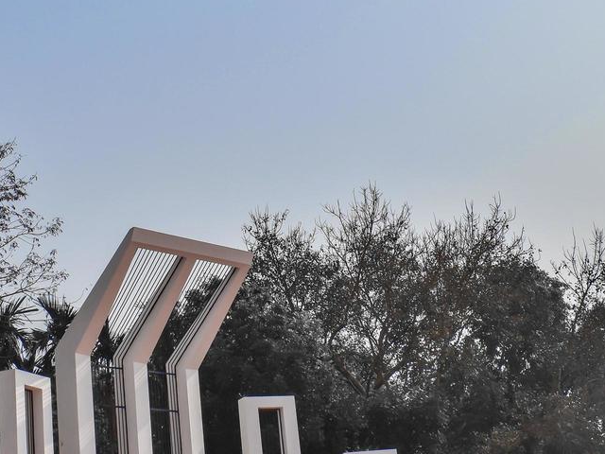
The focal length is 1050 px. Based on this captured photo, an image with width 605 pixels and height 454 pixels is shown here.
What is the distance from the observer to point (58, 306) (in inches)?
1148

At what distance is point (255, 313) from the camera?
30.5m

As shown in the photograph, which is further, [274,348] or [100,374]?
[274,348]

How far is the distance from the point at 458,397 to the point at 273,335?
21.0 feet

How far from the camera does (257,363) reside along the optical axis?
30.3 m

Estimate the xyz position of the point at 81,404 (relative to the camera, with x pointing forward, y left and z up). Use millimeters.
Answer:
(16877, 3590, -2885)

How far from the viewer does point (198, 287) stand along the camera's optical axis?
30358mm

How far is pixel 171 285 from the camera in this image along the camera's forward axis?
18395 millimetres

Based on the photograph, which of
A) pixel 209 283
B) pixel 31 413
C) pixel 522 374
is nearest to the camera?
pixel 31 413

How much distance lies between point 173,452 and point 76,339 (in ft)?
10.0

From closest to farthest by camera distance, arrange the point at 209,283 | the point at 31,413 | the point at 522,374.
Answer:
the point at 31,413 → the point at 209,283 → the point at 522,374

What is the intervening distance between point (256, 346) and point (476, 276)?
7.98 metres

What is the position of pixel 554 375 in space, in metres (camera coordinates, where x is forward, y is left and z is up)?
(35.35, -8.38, -4.94)

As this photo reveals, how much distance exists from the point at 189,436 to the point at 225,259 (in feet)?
10.6

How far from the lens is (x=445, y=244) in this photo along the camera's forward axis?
33589 mm

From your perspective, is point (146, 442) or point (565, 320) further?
point (565, 320)

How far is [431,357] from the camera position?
107 ft

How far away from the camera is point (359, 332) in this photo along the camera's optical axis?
109ft

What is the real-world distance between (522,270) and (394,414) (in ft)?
26.3

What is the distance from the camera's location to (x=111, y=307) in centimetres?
1757

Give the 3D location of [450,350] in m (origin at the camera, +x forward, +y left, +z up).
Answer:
(32.77, -4.58, -3.84)

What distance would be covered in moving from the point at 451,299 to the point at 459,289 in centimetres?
42
